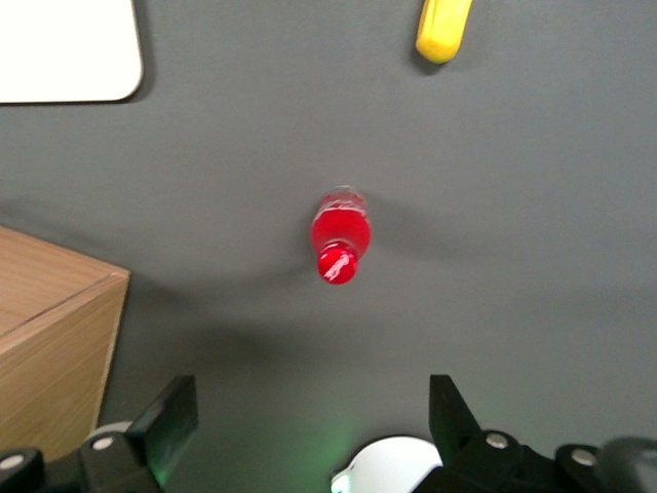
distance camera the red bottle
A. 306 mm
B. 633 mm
A
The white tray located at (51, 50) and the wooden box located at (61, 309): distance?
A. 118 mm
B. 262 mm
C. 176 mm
B
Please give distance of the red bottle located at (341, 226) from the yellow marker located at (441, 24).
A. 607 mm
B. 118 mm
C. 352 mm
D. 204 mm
D
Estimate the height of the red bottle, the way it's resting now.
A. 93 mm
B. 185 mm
B
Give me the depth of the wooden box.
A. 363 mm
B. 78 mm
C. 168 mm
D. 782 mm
A
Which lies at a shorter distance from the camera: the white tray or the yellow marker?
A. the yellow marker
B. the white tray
A
